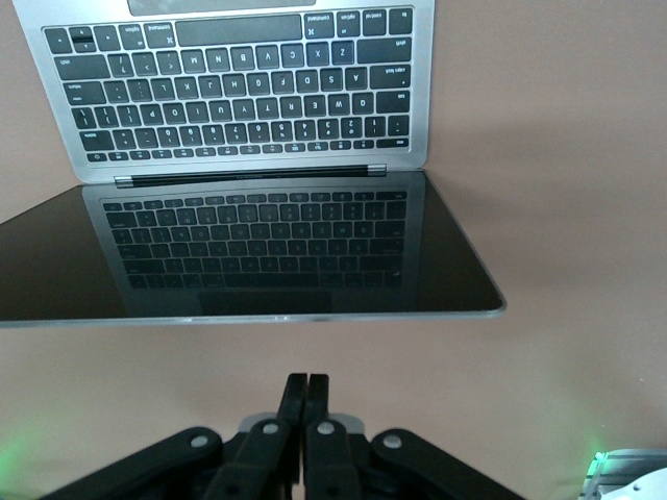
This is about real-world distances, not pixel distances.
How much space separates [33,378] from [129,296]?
0.40 metres

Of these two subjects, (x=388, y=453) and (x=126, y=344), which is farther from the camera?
(x=126, y=344)

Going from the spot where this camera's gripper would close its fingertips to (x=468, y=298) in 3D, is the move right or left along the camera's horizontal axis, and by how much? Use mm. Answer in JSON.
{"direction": "right", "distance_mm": 67}

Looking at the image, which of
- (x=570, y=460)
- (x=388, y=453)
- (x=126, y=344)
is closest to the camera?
(x=388, y=453)

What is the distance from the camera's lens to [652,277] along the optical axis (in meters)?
0.40

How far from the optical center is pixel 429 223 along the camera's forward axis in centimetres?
24.7

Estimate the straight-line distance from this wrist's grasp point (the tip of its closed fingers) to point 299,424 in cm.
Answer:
3.4

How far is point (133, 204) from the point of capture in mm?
305

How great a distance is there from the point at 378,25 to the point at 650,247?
32.5 cm

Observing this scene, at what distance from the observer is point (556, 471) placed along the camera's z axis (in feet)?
1.74

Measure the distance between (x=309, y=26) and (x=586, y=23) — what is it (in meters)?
0.21

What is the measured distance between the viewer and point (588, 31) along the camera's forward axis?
11.78 inches

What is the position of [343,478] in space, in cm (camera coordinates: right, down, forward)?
(0.2, 5.1, 8.9)

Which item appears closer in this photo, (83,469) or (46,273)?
(46,273)

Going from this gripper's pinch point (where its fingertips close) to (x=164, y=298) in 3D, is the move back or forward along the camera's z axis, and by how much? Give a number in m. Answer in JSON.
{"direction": "forward", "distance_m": 0.022}

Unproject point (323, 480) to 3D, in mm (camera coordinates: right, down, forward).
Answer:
(-3, 51, 88)

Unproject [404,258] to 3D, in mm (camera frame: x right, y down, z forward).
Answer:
(36, 4, 209)

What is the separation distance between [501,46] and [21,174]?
0.42 metres

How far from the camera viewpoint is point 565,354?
440mm

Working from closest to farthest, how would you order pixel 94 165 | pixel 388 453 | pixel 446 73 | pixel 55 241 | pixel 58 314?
pixel 388 453
pixel 58 314
pixel 55 241
pixel 446 73
pixel 94 165

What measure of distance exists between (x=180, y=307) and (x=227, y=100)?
202 millimetres

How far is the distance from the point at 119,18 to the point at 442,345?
16.23 inches

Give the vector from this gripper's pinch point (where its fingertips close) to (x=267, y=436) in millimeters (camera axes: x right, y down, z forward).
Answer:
(-9, -8, -51)

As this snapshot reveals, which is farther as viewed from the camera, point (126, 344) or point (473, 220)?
point (126, 344)

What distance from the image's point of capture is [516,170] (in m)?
0.35

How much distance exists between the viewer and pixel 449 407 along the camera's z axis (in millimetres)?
479

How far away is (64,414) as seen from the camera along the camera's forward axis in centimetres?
49.5
